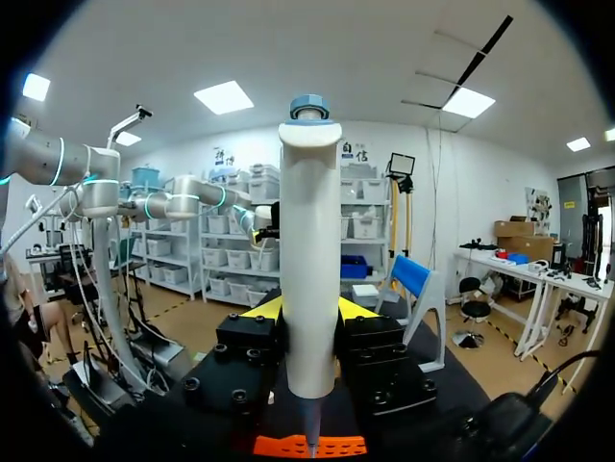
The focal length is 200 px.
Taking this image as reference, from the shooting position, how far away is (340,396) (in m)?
0.316

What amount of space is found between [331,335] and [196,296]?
123.63 inches

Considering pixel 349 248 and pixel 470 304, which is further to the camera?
pixel 349 248

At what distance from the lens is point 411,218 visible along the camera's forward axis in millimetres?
2559

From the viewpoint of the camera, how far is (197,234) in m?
2.822

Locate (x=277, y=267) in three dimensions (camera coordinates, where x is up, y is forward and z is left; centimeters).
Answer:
(-52.2, 245.1, 42.6)

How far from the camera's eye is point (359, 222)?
2.078m

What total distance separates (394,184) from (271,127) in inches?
79.46

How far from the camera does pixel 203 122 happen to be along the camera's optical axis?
8.306 feet

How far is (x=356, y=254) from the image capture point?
263.9cm

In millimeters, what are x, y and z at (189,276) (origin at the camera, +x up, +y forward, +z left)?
(-722, 2392, 1695)

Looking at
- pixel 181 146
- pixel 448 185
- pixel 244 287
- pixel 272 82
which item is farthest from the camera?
pixel 181 146

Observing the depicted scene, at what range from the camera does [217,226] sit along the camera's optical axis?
241.3 cm

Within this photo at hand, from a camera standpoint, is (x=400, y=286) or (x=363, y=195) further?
(x=400, y=286)

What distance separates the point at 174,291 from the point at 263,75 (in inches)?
127.91

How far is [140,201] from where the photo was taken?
2.273 ft

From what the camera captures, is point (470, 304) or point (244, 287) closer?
point (470, 304)

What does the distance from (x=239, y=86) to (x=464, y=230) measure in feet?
11.841

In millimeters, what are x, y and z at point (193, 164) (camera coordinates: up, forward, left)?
(1050, 2984, 2049)

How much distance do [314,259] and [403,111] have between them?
2903mm

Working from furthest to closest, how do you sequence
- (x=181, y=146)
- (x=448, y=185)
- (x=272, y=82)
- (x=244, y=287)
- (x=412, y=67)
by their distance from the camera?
(x=181, y=146), (x=448, y=185), (x=244, y=287), (x=272, y=82), (x=412, y=67)

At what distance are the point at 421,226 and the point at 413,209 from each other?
0.267 meters

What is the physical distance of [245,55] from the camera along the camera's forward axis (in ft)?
4.286
